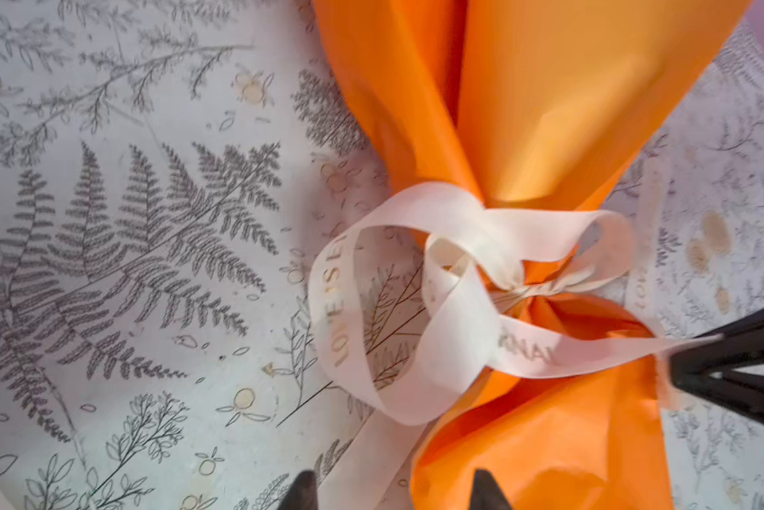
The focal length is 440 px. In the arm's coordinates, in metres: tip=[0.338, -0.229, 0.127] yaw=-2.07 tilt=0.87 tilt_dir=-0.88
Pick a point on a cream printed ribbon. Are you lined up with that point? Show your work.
Cream printed ribbon: pixel (457, 339)
Going straight down, the gripper lands at: (284, 445)
Gap right in the picture ≈ 0.047 m
Gap up in the picture ≈ 0.037 m
Picture right, in the arm's axes = (cos(yaw), sin(yaw)) = (cos(-2.07), sin(-2.07)) = (-0.479, -0.878)
Picture up, in the arm's axes = (-sin(yaw), cos(yaw)) = (0.878, -0.479)
Move = gap right × picture right + gap up × picture up = 0.047 × (-0.479, -0.878) + 0.037 × (0.878, -0.479) = (0.010, -0.059) m
Target = tip + move = (0.338, -0.229) + (0.010, -0.059) = (0.348, -0.288) m
Distance to move = √(0.010² + (-0.059)²) = 0.060 m
Lined up (within 0.02 m)? 0.060 ≥ 0.02, so no
